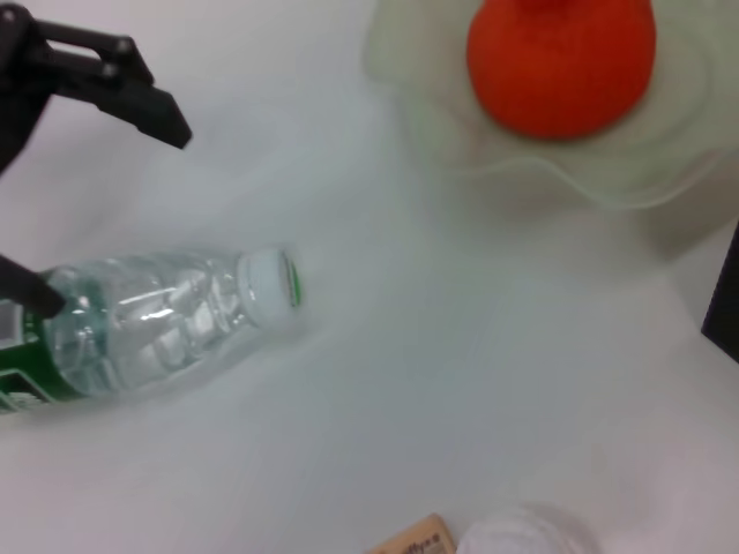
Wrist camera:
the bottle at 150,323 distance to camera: 12 inches
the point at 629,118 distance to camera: 13 inches
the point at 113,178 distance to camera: 16 inches
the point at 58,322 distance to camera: 11 inches
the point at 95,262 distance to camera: 12 inches
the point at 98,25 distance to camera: 19 inches
